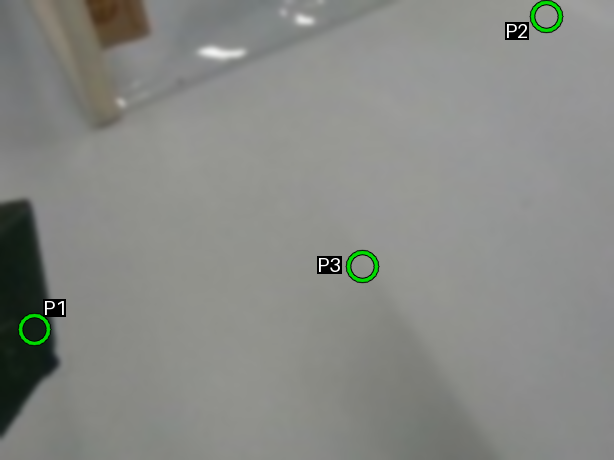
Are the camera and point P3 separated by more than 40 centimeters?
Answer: no
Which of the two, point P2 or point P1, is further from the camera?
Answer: point P2
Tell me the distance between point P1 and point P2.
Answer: roughly 22.4 centimeters
